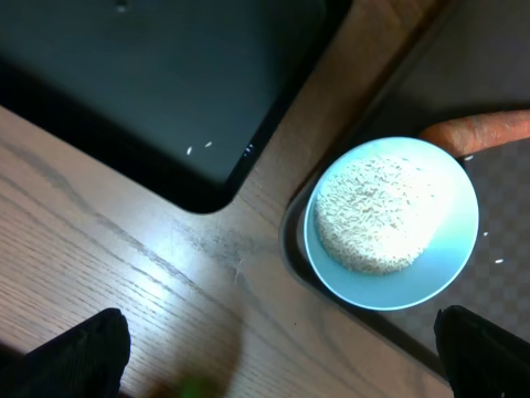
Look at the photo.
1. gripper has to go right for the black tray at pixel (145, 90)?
no
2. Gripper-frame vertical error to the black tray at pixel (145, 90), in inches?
It's 1.2 in up in the gripper's frame.
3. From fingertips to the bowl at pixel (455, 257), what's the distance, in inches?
I'd put it at 8.0 in.
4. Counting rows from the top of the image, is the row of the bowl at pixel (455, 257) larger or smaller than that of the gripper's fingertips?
The row number is smaller for the bowl at pixel (455, 257).
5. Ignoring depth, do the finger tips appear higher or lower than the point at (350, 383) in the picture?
In the picture, the finger tips appear higher than the point at (350, 383).
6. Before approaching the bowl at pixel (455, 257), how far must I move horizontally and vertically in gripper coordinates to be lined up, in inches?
Shift 4.9 in right and 3.0 in down.
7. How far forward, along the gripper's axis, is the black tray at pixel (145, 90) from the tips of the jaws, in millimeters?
That'd be 196 mm.
